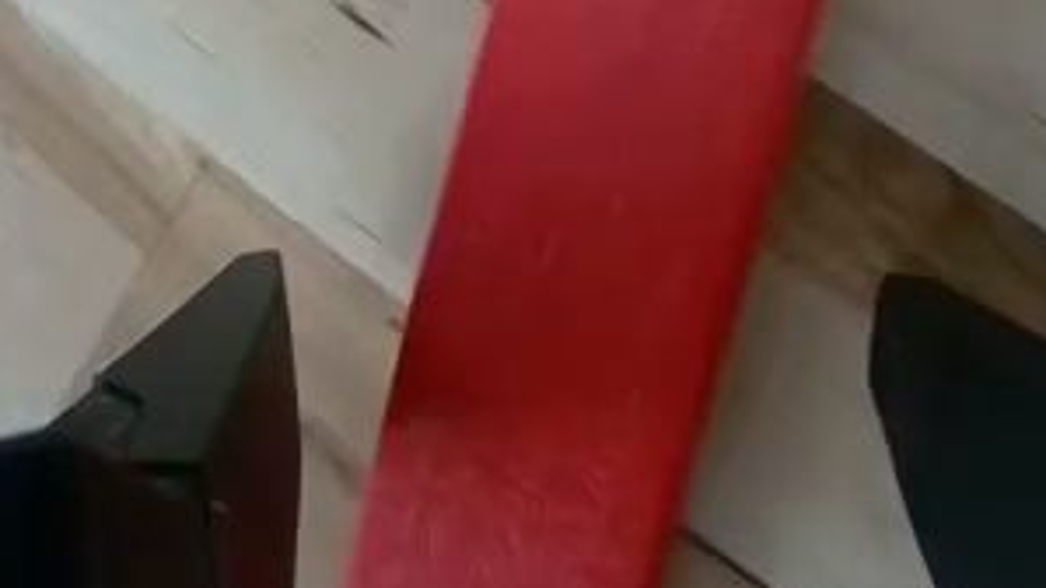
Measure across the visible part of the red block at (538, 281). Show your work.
Real size ≈ 2.9 cm
Edge pixels: (422, 251), (734, 332)
Size in the image = √((734 - 422)² + (332 - 251)²) = 322 px
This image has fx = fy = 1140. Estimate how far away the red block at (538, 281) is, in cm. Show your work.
Depth = focal length × real size / size in the image = 1140 × 2.9 / 322 = 10.3 cm
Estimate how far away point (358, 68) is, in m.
0.120
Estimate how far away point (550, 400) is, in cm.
10.0
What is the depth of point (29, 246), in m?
0.131
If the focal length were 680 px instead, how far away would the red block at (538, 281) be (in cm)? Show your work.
Depth = focal length × real size / size in the image = 680 × 2.9 / 322 = 6.1 cm
